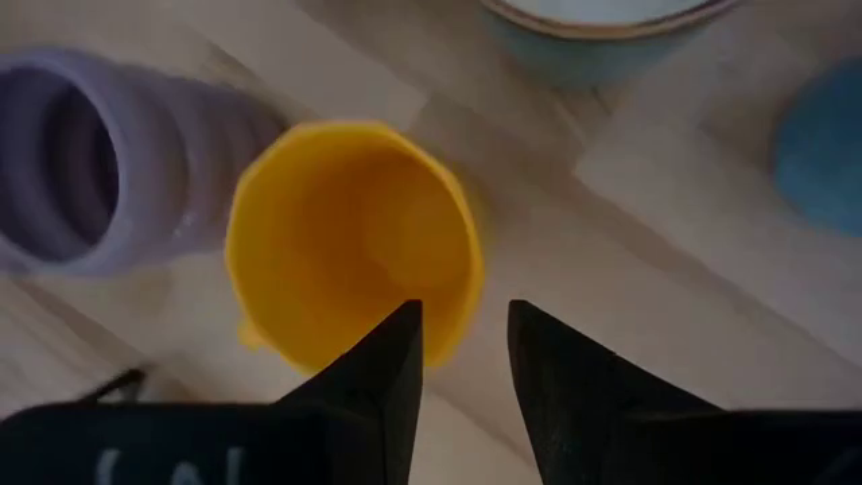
1. Would rotating the camera to the right push the lilac mug @ (x=81, y=160) further from the centre of view?
Yes.
2. Would a hand coming straight in from the left edge of the frame pass the orange mug @ (x=349, y=243)'s horizontal position before reaching the lilac mug @ (x=81, y=160)'s?
No.
3. For a loop over y counting down from height-1 in top-left-origin pixel coordinates, which is reached first, the lilac mug @ (x=81, y=160) or the orange mug @ (x=349, y=243)?
The orange mug.
